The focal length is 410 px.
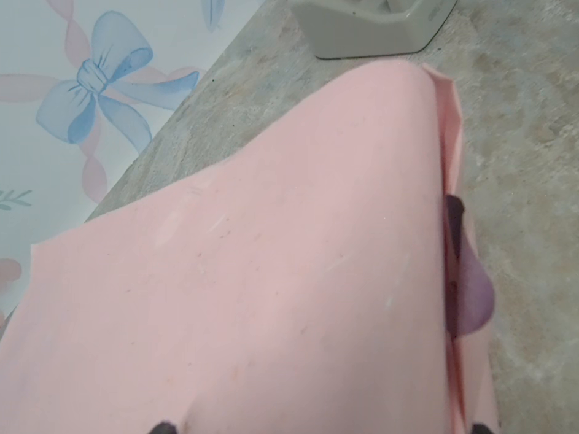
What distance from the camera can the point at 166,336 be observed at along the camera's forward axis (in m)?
0.132

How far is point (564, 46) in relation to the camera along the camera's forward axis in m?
0.193

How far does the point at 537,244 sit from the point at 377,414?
0.377 feet

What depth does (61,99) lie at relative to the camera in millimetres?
461

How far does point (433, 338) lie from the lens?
8.0cm

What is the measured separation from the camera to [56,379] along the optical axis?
16.0cm

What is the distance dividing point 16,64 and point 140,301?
39.4cm

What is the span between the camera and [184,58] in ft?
1.693

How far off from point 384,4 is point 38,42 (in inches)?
14.30

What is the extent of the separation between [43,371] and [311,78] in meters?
0.257

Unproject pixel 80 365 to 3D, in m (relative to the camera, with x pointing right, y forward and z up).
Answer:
(-0.073, 0.155, -0.049)

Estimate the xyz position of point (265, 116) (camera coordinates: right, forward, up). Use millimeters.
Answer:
(-18, 348, 78)

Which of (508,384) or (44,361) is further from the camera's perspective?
(44,361)

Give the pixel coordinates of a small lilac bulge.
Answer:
[476,296]

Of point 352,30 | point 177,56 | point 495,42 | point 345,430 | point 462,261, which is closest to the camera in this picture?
point 345,430

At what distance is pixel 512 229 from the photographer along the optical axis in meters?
0.161

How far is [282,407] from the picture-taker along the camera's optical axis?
0.084 meters

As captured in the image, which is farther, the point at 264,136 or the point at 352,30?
the point at 352,30
